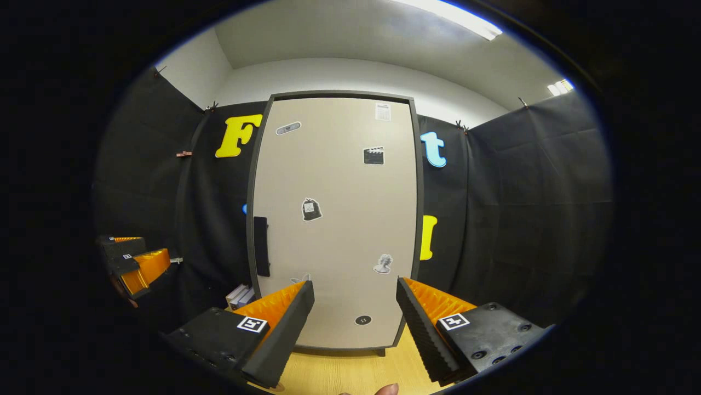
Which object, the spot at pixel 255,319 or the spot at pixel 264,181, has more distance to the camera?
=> spot at pixel 264,181
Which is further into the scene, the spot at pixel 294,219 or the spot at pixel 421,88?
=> spot at pixel 421,88
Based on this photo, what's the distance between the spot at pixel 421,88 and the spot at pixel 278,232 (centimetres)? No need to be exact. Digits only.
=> 168
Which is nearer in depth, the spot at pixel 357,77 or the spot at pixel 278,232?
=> spot at pixel 278,232
